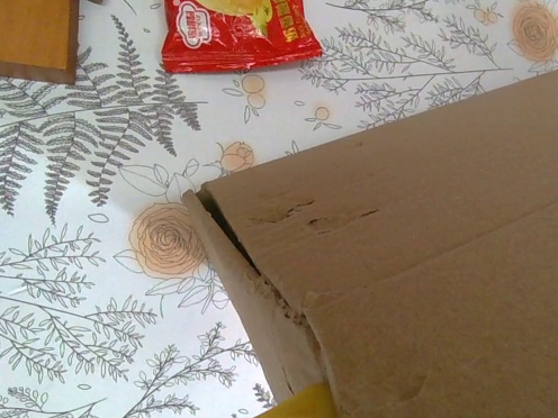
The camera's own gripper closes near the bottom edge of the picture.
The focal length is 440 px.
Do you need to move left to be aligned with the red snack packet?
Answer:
yes
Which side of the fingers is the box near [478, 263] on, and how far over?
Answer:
right: 34 millimeters
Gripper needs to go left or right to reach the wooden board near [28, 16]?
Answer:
left
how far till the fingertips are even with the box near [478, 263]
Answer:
35 millimeters
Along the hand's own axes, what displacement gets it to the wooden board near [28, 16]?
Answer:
left: 148 millimeters, up: 82 millimeters, forward: 157 millimeters
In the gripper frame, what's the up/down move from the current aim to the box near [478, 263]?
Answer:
up: 17 millimeters
